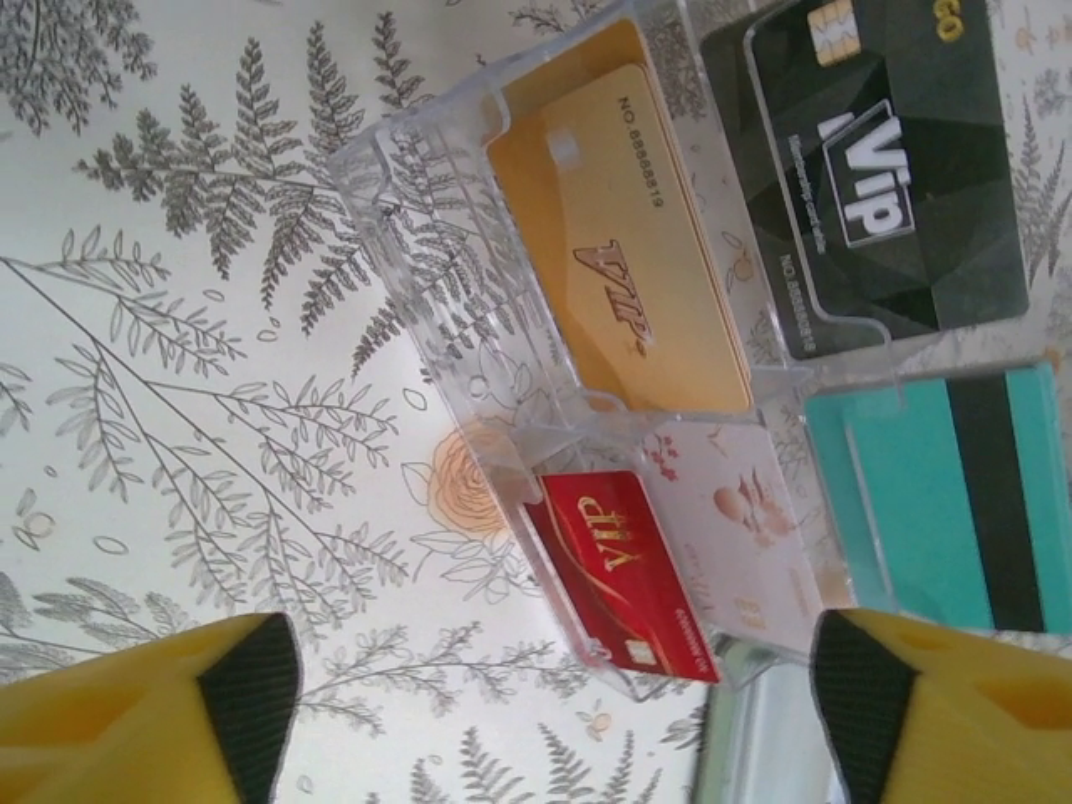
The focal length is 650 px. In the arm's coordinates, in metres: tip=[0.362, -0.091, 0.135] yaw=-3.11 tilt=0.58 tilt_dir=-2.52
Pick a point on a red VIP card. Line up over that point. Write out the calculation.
Red VIP card: pixel (630, 570)
Spot straight below the gripper: (363, 471)
Error right in the image: about 0.073 m
Error up in the image: about -0.034 m
Image right, in the arm's axes = (cos(yaw), sin(yaw)) = (cos(-3.11), sin(-3.11)) = (-1.000, -0.032)
Image up, in the arm's axes = (-sin(yaw), cos(yaw)) = (0.032, -1.000)
Move = error right * image right + error up * image up = 0.073 * (-1.000, -0.032) + (-0.034) * (0.032, -1.000) = (-0.074, 0.032) m
New position = tip + move = (0.362, -0.091) + (-0.074, 0.032) = (0.288, -0.059) m
Distance to move = sqrt((-0.074)^2 + 0.032^2) = 0.081 m
Lined up before the move (within 0.02 m)? 0.081 >= 0.02, so no
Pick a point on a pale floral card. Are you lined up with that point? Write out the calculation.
Pale floral card: pixel (746, 520)
Spot straight below the gripper: (363, 471)
Error right in the image: about 0.098 m
Error up in the image: about -0.016 m
Image right, in the arm's axes = (cos(yaw), sin(yaw)) = (cos(-3.11), sin(-3.11)) = (-1.000, -0.032)
Image up, in the arm's axes = (-sin(yaw), cos(yaw)) = (0.032, -1.000)
Move = error right * image right + error up * image up = 0.098 * (-1.000, -0.032) + (-0.016) * (0.032, -1.000) = (-0.099, 0.013) m
New position = tip + move = (0.362, -0.091) + (-0.099, 0.013) = (0.263, -0.078) m
Distance to move = sqrt((-0.099)^2 + 0.013^2) = 0.100 m
Lined up (within 0.02 m)? 0.100 >= 0.02, so no
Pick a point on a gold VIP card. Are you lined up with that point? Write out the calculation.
Gold VIP card: pixel (630, 267)
Spot straight below the gripper: (363, 471)
Error right in the image: about 0.060 m
Error up in the image: about 0.057 m
Image right, in the arm's axes = (cos(yaw), sin(yaw)) = (cos(-3.11), sin(-3.11)) = (-1.000, -0.032)
Image up, in the arm's axes = (-sin(yaw), cos(yaw)) = (0.032, -1.000)
Move = error right * image right + error up * image up = 0.060 * (-1.000, -0.032) + 0.057 * (0.032, -1.000) = (-0.058, -0.059) m
New position = tip + move = (0.362, -0.091) + (-0.058, -0.059) = (0.304, -0.150) m
Distance to move = sqrt((-0.058)^2 + (-0.059)^2) = 0.083 m
Lined up (within 0.02 m)? 0.083 >= 0.02, so no
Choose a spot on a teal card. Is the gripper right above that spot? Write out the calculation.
Teal card: pixel (953, 494)
Spot straight below the gripper: (363, 471)
Error right in the image: about 0.135 m
Error up in the image: about -0.005 m
Image right, in the arm's axes = (cos(yaw), sin(yaw)) = (cos(-3.11), sin(-3.11)) = (-1.000, -0.032)
Image up, in the arm's axes = (-sin(yaw), cos(yaw)) = (0.032, -1.000)
Move = error right * image right + error up * image up = 0.135 * (-1.000, -0.032) + (-0.005) * (0.032, -1.000) = (-0.135, 0.001) m
New position = tip + move = (0.362, -0.091) + (-0.135, 0.001) = (0.227, -0.090) m
Distance to move = sqrt((-0.135)^2 + 0.001^2) = 0.135 m
Lined up (within 0.02 m)? 0.135 >= 0.02, so no
